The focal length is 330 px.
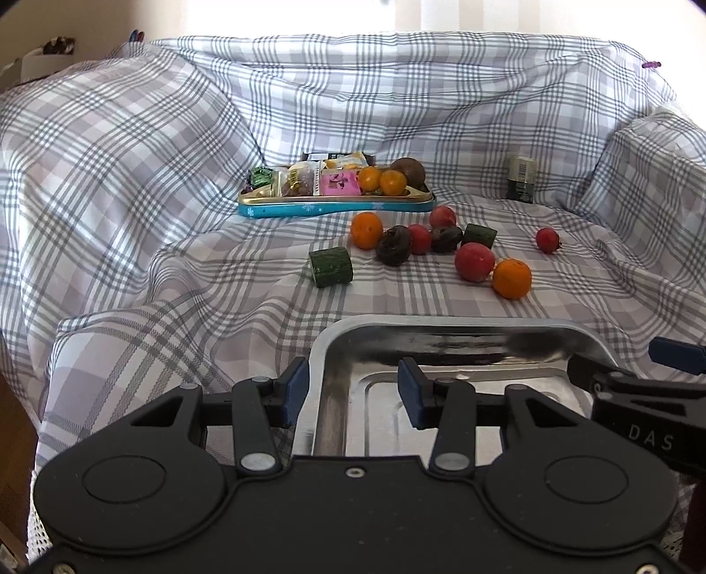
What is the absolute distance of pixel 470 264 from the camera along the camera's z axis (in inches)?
12.38

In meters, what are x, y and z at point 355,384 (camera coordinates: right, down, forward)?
(-0.001, 0.069, 0.231)

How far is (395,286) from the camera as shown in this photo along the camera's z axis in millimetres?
318

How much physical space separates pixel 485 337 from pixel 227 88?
652mm

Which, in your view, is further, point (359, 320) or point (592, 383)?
point (359, 320)

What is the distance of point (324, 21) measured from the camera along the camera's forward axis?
48.8 cm

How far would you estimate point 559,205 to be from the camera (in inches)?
22.31

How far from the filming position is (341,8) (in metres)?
0.47

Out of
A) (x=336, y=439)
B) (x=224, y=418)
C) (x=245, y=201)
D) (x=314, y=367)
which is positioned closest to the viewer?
(x=224, y=418)

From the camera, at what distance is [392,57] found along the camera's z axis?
49.3cm

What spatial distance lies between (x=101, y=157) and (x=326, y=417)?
1.308ft

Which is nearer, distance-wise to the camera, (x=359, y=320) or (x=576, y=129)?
(x=359, y=320)

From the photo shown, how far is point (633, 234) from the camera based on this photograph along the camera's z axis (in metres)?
0.41

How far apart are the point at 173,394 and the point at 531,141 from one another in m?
0.68

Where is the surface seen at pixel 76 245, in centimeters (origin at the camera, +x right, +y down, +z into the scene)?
(-31.5, -4.8, 26.7)

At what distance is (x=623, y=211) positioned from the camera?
43.1 cm

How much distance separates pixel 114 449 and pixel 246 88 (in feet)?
2.16

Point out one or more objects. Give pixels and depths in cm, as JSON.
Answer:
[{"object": "small dark can", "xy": [521, 178], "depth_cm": 53.9}, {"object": "red apple", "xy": [475, 262], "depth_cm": 31.2}, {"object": "blue tin tray", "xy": [335, 205], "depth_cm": 45.5}, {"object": "empty steel tray", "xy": [446, 329], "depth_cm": 25.0}, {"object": "lone red fruit", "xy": [547, 239], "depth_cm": 37.9}]
